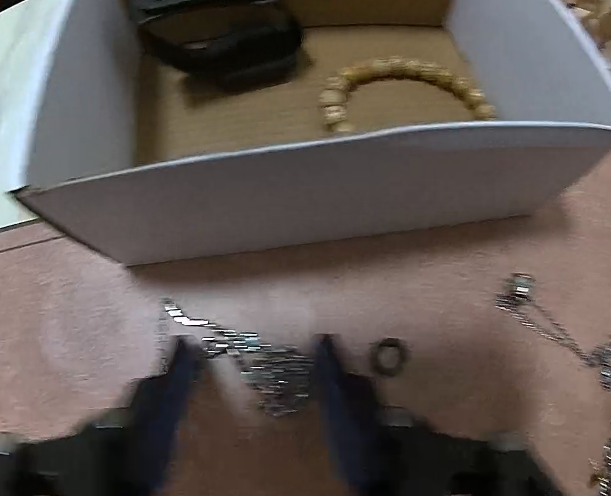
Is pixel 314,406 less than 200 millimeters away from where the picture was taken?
yep

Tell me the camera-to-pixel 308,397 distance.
127 millimeters

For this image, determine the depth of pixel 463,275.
143 millimeters

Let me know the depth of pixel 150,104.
159 millimeters

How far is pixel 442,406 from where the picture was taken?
128 millimeters

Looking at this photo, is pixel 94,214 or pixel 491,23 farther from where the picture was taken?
pixel 491,23

